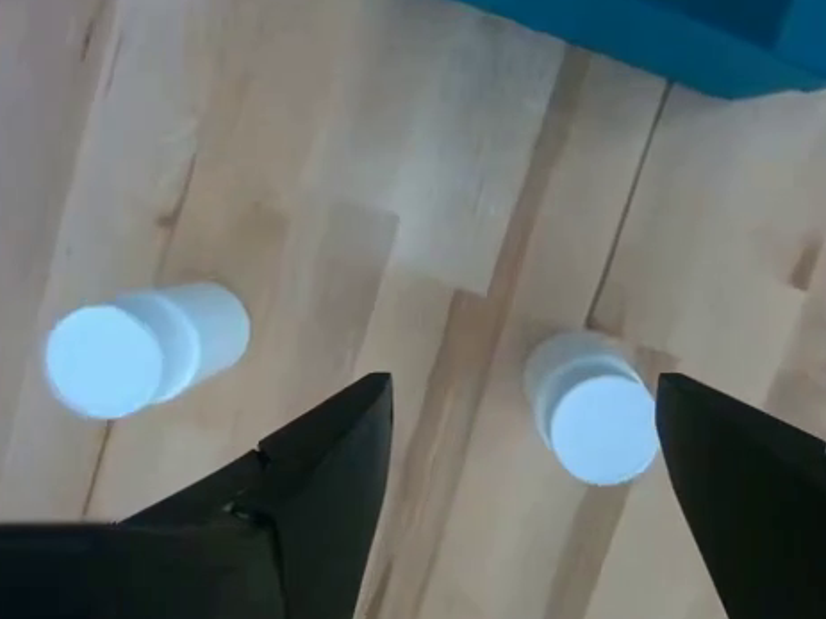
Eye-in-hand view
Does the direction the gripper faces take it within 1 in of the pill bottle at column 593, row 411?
No
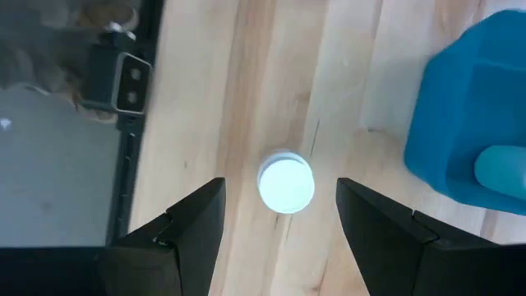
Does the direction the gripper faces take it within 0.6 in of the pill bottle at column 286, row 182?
No
